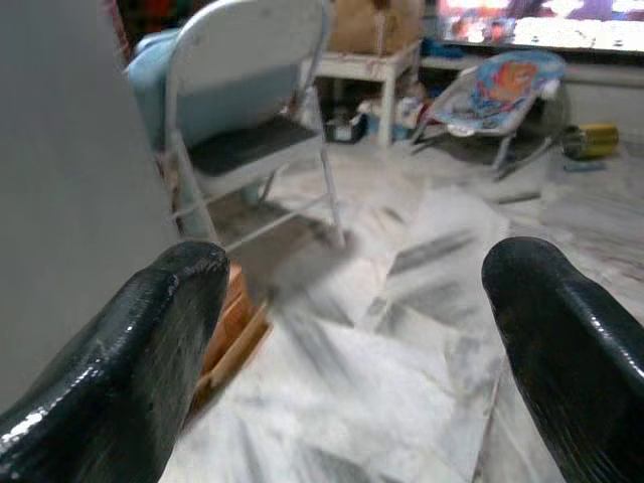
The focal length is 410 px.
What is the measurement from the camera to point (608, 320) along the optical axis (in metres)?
0.066

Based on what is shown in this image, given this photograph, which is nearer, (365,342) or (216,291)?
(216,291)

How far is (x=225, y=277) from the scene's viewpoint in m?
0.102

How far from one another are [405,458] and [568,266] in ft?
2.796

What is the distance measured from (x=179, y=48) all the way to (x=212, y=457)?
782 mm

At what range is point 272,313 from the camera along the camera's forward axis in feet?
3.613

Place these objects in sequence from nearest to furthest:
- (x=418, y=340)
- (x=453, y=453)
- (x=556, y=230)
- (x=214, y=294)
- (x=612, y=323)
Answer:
(x=612, y=323) < (x=214, y=294) < (x=453, y=453) < (x=418, y=340) < (x=556, y=230)

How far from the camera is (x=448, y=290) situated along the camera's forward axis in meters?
1.154

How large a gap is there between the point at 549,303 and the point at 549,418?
22 millimetres

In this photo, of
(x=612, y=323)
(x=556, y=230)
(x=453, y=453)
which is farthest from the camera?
(x=556, y=230)

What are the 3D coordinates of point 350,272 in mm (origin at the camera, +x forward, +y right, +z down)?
(1224, 83, 106)

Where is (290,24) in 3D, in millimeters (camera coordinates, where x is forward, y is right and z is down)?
(869, -70, -452)

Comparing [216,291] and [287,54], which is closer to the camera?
[216,291]

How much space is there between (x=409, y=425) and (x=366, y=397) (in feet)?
0.341

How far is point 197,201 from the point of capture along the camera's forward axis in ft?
3.067

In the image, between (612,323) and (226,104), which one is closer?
(612,323)

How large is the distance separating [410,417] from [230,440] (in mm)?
377

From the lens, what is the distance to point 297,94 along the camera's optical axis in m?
1.111

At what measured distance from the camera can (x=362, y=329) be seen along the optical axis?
1.050 metres

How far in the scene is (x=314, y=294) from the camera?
1.155 metres

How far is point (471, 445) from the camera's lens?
0.822 meters

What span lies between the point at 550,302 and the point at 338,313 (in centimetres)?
103.8

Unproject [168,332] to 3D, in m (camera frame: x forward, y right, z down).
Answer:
(0.069, -0.026, 0.016)
